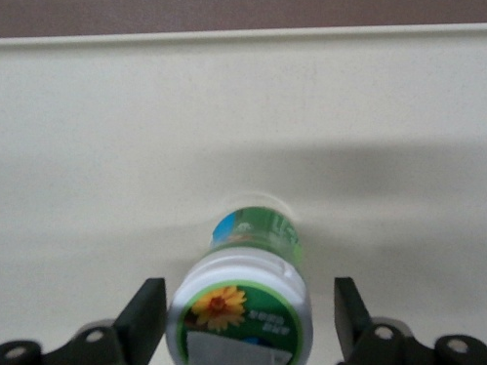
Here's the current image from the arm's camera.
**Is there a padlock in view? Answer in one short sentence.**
No, there is no padlock in view.

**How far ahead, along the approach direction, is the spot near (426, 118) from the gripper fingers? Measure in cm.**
about 6.1 cm

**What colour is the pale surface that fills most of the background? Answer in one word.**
White

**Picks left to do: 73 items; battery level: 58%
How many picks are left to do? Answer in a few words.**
73 items

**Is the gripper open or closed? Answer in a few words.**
It is open.

